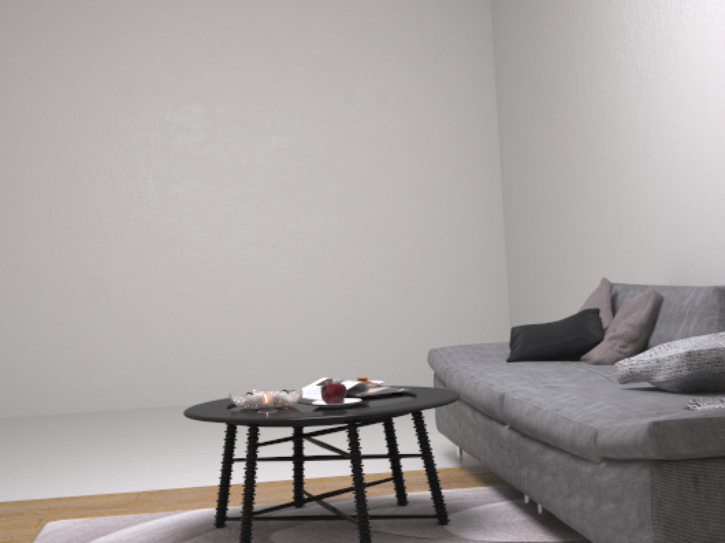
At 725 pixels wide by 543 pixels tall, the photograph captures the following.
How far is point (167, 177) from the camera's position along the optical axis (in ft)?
28.9

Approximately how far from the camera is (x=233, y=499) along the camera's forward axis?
482cm

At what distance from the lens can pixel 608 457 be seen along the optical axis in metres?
3.13

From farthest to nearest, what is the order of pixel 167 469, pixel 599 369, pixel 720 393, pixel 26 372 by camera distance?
pixel 26 372, pixel 167 469, pixel 599 369, pixel 720 393

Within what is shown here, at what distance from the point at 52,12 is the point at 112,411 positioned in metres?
2.91

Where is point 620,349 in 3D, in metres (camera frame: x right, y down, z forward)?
(1.03, 0.31, 4.87)

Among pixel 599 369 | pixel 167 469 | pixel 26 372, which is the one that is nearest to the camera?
pixel 599 369

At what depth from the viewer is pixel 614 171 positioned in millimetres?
6470

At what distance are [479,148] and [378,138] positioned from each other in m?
0.77

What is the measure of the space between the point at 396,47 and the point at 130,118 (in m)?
2.03

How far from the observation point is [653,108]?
19.2ft

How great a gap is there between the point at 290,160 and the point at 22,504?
4392mm

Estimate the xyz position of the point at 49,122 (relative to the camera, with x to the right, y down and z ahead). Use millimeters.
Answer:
(-2262, -1078, 8734)

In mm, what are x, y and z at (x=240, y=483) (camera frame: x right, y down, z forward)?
(-533, 923, 5272)

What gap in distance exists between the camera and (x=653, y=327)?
4918mm

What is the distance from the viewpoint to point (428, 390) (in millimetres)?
4289

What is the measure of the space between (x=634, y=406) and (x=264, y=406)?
1.33 meters

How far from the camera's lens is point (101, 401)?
8.76 m

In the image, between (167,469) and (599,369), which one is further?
(167,469)

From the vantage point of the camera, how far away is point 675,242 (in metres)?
5.67

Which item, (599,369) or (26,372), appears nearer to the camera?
(599,369)

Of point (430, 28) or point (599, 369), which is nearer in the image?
point (599, 369)

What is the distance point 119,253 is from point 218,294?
77 centimetres
